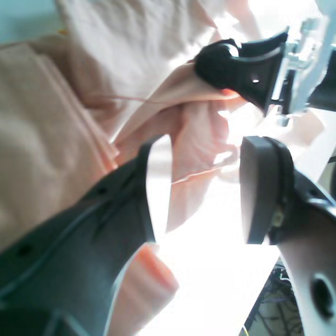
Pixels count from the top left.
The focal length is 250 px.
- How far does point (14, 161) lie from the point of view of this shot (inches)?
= 6.7
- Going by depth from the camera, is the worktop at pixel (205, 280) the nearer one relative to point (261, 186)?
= no
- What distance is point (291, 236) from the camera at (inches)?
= 3.2
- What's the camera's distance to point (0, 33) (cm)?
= 19.2
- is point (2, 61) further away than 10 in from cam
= no
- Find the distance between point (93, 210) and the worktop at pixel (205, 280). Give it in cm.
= 17.0
